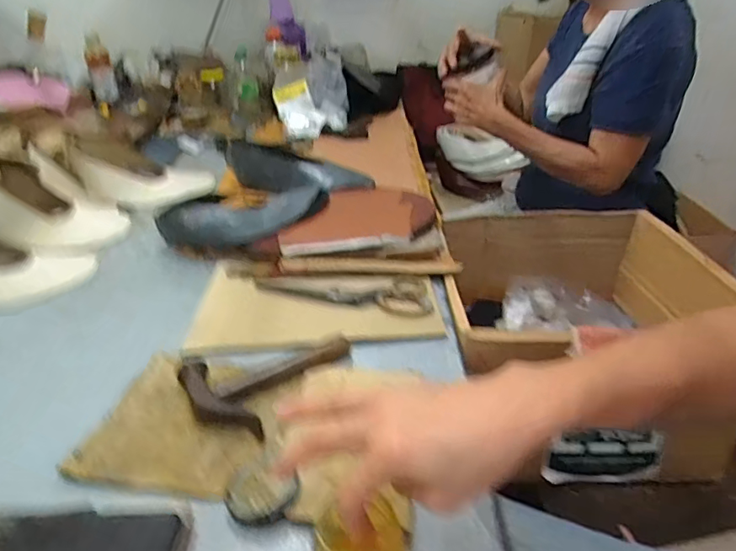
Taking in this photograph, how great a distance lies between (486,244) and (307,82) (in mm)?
642

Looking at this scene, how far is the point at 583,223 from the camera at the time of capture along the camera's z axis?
0.844 metres

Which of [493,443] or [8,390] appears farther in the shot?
[8,390]

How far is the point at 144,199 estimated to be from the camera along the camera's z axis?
942 millimetres

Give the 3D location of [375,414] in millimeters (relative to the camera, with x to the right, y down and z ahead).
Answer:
(5, 89, 341)

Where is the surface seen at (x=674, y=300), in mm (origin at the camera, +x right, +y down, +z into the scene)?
(482, 39, 833)

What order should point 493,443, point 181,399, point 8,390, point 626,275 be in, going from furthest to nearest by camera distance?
1. point 626,275
2. point 8,390
3. point 181,399
4. point 493,443

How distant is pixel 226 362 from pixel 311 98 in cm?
86.3

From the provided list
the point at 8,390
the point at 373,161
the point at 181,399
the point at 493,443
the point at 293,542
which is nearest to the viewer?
the point at 493,443

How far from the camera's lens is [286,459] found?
35.7cm

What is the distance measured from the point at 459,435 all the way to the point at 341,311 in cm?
34.9

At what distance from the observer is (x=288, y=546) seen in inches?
15.73

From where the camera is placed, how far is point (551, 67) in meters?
0.955

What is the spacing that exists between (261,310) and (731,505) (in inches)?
24.66

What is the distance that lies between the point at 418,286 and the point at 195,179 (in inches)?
22.45

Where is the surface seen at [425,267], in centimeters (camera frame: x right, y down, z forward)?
(7.7, -1.1, 70.1)

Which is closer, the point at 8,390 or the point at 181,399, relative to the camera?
the point at 181,399

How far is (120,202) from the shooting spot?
933 mm

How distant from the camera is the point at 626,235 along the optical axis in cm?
83.7

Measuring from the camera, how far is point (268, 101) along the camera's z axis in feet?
4.268

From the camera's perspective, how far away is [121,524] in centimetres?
37.8

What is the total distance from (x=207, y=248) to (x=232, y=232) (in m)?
0.050

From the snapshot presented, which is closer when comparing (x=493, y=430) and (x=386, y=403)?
(x=493, y=430)
